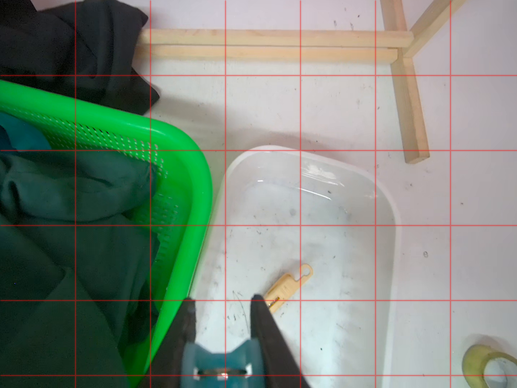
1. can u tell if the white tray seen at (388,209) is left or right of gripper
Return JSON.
{"answer": "right"}
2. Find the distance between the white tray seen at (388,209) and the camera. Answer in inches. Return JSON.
{"answer_in": 9.0}
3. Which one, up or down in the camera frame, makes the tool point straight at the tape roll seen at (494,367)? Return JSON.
{"answer": "down"}
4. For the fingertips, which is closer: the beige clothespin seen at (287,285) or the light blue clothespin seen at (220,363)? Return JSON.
{"answer": "light blue clothespin"}
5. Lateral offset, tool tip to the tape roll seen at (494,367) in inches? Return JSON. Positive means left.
{"left_in": -9.9}
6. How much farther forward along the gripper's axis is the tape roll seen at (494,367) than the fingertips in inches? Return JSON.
{"answer_in": 2.6}
